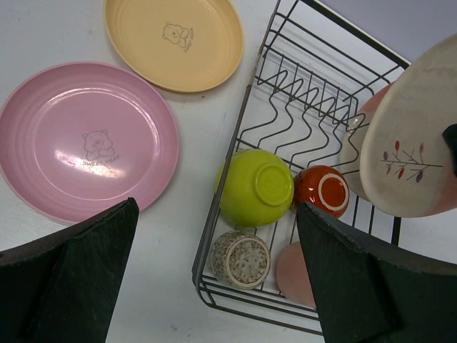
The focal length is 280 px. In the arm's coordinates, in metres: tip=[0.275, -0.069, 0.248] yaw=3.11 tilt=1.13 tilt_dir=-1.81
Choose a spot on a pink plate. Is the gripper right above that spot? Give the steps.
Pink plate: at (89, 139)
Spot straight below the gripper: (152, 220)
Error right in the picture ≈ -0.084 m
Error up in the picture ≈ 0.098 m
Picture right, in the arm's axes = (cos(yaw), sin(yaw)) = (cos(3.11), sin(3.11)) = (-1.000, 0.032)
Picture up, in the arm's axes = (-sin(yaw), cos(yaw)) = (-0.032, -1.000)
Move = error right × picture right + error up × picture up = -0.084 × (-1.000, 0.032) + 0.098 × (-0.032, -1.000) = (0.081, -0.101) m
Goal = tip + move = (0.275, -0.069) + (0.081, -0.101) = (0.356, -0.170) m
Length of the move = √(0.081² + (-0.101)²) = 0.129 m
Lined up (within 0.02 m)? 0.129 ≥ 0.02, so no
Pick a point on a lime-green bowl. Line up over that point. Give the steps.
Lime-green bowl: at (258, 193)
Spot straight below the gripper: (152, 220)
Error right in the picture ≈ 0.108 m
Error up in the picture ≈ 0.031 m
Picture right, in the arm's axes = (cos(yaw), sin(yaw)) = (cos(3.11), sin(3.11)) = (-1.000, 0.032)
Picture up, in the arm's axes = (-sin(yaw), cos(yaw)) = (-0.032, -1.000)
Move = error right × picture right + error up × picture up = 0.108 × (-1.000, 0.032) + 0.031 × (-0.032, -1.000) = (-0.109, -0.028) m
Goal = tip + move = (0.275, -0.069) + (-0.109, -0.028) = (0.166, -0.097) m
Length of the move = √((-0.109)² + (-0.028)²) = 0.113 m
Lined up before moving (within 0.02 m)? 0.113 ≥ 0.02, so no
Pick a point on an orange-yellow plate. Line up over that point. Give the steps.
Orange-yellow plate: at (183, 44)
Spot straight below the gripper: (152, 220)
Error right in the picture ≈ 0.028 m
Error up in the picture ≈ 0.262 m
Picture right, in the arm's axes = (cos(yaw), sin(yaw)) = (cos(3.11), sin(3.11)) = (-1.000, 0.032)
Picture up, in the arm's axes = (-sin(yaw), cos(yaw)) = (-0.032, -1.000)
Move = error right × picture right + error up × picture up = 0.028 × (-1.000, 0.032) + 0.262 × (-0.032, -1.000) = (-0.036, -0.261) m
Goal = tip + move = (0.275, -0.069) + (-0.036, -0.261) = (0.239, -0.330) m
Length of the move = √((-0.036)² + (-0.261)²) = 0.263 m
Lined up before moving (within 0.02 m)? 0.263 ≥ 0.02, so no
